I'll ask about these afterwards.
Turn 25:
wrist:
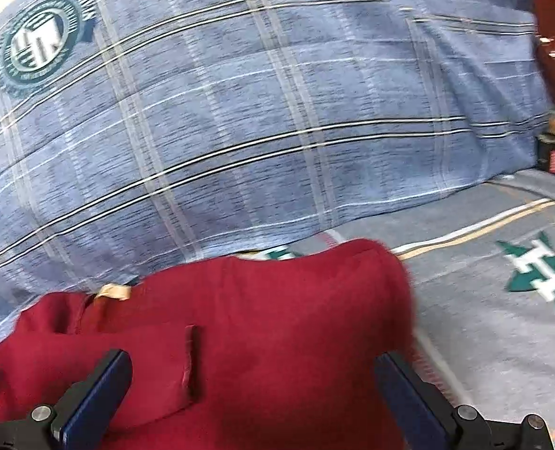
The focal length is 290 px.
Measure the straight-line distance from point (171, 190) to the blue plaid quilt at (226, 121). 0.090 m
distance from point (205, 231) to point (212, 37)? 0.215 m
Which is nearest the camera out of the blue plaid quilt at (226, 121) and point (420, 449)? Point (420, 449)
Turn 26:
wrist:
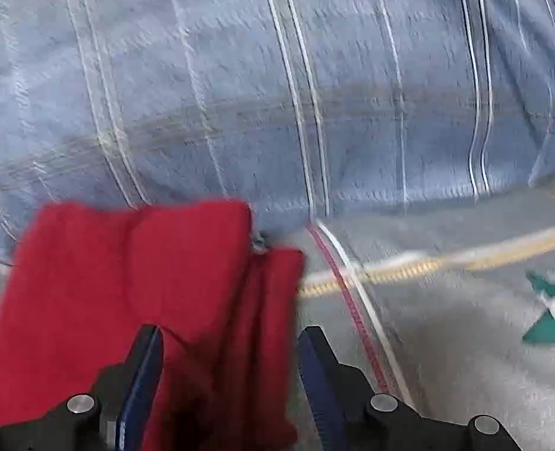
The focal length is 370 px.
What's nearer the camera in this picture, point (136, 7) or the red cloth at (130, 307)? The red cloth at (130, 307)
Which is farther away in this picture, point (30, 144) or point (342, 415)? Point (30, 144)
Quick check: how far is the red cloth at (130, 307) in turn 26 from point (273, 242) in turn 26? 0.136 m
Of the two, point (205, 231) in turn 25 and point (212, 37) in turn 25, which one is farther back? Point (205, 231) in turn 25
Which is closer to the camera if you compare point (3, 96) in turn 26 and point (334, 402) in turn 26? Point (334, 402) in turn 26
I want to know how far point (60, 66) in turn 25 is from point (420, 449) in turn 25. 0.422 m
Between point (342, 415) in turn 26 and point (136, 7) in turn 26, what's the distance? 0.301 m
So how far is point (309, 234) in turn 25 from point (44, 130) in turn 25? 0.322 m
